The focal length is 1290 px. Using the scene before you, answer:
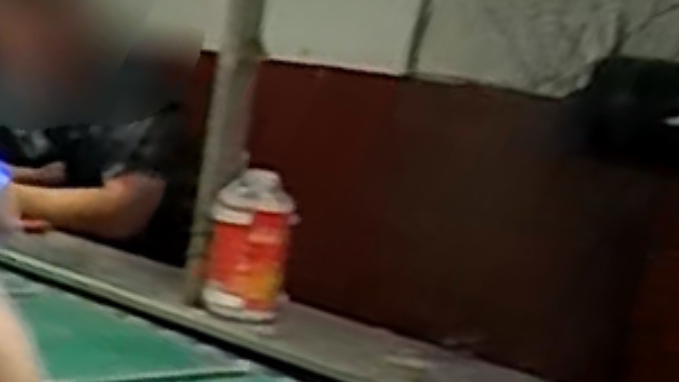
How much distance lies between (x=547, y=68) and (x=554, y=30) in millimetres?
107

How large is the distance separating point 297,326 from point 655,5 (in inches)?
25.61

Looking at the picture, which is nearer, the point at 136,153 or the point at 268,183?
the point at 268,183

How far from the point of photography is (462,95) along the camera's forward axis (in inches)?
114.49

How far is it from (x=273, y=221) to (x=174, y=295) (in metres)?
0.202

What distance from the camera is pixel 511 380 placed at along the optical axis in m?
1.504

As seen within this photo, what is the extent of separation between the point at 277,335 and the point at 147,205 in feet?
3.284

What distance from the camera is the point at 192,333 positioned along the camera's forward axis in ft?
5.640

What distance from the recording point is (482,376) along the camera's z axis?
151.0 cm

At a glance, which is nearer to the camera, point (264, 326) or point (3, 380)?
point (3, 380)

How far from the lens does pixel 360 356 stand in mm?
1565

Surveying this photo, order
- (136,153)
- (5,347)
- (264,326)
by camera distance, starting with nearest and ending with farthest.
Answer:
(5,347) < (264,326) < (136,153)

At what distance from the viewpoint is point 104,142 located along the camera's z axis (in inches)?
103.92

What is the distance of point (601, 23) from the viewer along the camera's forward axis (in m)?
1.644

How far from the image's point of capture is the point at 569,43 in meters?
1.725

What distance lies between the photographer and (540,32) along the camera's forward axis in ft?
5.708

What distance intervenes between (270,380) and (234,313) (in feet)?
0.563

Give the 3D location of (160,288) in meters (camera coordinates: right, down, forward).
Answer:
(-0.257, 0.140, 1.835)

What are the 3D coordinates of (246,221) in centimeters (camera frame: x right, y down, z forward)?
(-12.4, 4.0, 171.0)

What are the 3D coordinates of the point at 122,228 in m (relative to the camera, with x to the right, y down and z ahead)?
(-0.460, 0.078, 2.706)

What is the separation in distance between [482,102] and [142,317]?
1071 mm

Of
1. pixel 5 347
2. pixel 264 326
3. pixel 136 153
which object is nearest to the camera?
pixel 5 347
